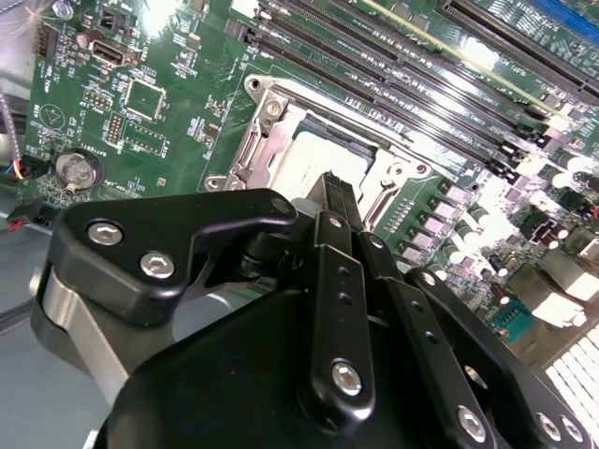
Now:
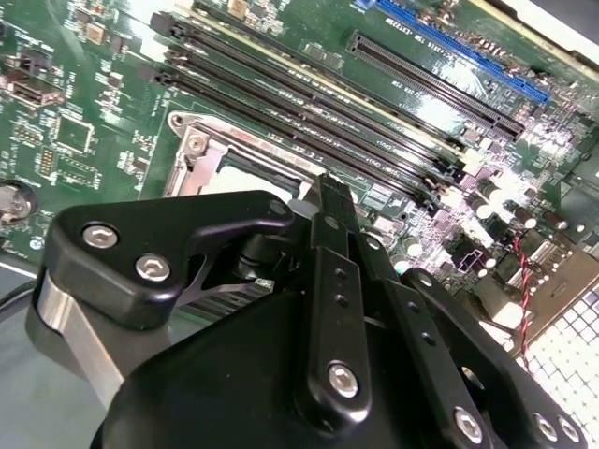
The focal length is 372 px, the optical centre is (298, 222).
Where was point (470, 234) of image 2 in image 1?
[540, 205]
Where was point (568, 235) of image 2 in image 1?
out of view
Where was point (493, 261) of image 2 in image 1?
[566, 232]
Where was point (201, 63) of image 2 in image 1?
[285, 22]
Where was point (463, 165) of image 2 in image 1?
[546, 129]
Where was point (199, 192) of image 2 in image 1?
[271, 160]
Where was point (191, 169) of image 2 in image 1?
[265, 136]
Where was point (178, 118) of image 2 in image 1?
[255, 82]
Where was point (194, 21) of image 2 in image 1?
out of view
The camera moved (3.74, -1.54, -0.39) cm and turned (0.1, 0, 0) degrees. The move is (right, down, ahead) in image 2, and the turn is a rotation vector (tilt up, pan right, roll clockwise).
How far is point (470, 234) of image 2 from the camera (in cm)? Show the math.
Match in image 1: (540, 205)
Lens distortion: small
Without the rotation = (540, 205) rotated by (-0.1, 0, 0) degrees = (540, 206)
Disparity in x = 540 − 470 = 70 px
Pixels from centre = 540 − 298 = 242 px
Depth = (focal length × move right − pixels from centre × move ahead) / disparity = (372 × 3.74 − 242 × (-0.39)) / 70 = (1391.28 − (-94.38)) / 70 = 1485.66 / 70 = 21.2 cm
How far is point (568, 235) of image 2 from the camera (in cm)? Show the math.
Match in image 1: out of view, so can't triangulate
Estimated depth ≈ 19.6 cm
